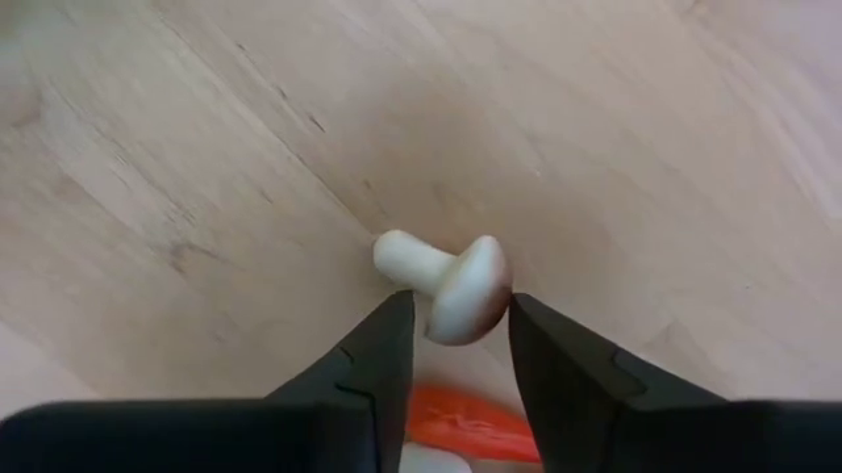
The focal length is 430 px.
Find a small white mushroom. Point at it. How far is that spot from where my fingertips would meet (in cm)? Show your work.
Where the fingertips would meet: pixel (464, 313), depth ≈ 10.9 cm
Small white mushroom: pixel (466, 280), depth ≈ 11.1 cm
Ahead = object depth - fingertip depth = 11.1 - 10.9 = 0.2 cm
Right of the fingertips ≈ 0.1 cm
Down from the fingertips ≈ -0.8 cm
Total distance = √(ahead² + right² + down²) = √(0.2² + 0.1² + (-0.8)²) = 0.8 cm
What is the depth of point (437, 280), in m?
0.115
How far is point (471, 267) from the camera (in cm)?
11.2
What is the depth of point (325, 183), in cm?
11.3
